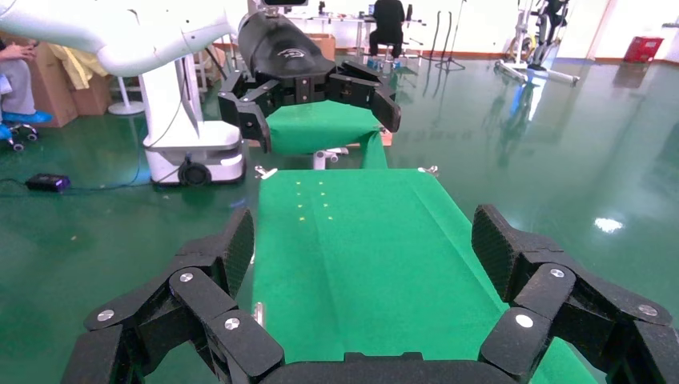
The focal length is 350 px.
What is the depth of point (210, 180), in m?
2.14
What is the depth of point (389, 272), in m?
0.77
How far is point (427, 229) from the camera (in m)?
0.91
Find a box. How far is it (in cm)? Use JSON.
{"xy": [93, 99], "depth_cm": 292.8}
